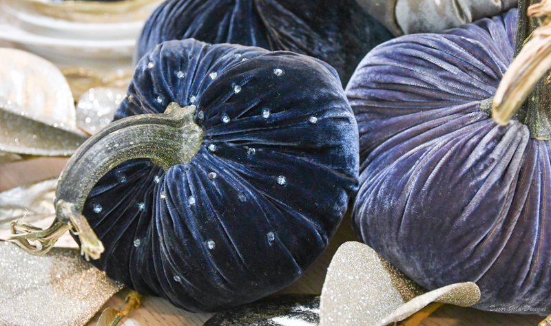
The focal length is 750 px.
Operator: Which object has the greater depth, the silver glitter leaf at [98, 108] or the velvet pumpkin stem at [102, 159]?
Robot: The silver glitter leaf.
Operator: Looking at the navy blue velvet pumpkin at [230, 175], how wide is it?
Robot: 0.136 meters.
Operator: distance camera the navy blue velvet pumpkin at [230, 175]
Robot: 0.347 meters.
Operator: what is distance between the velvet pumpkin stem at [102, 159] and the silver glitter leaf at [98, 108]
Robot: 0.164 meters.
